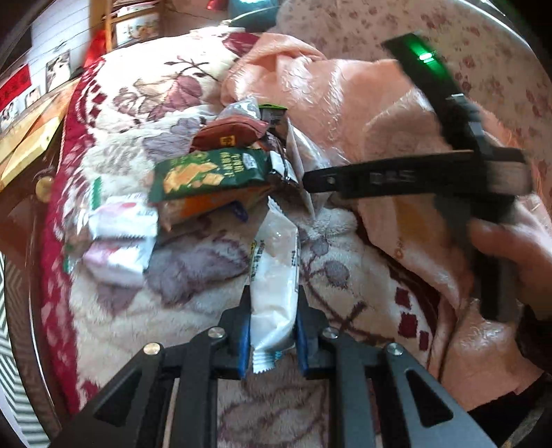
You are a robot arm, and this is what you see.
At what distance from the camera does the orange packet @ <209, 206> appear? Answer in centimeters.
15.8
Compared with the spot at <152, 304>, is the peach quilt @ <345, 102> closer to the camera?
Nope.
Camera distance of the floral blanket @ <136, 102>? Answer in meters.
0.284
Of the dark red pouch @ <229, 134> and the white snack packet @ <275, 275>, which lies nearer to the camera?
white snack packet
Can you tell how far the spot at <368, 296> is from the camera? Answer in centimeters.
17.4
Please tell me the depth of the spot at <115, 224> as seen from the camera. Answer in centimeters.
11.6
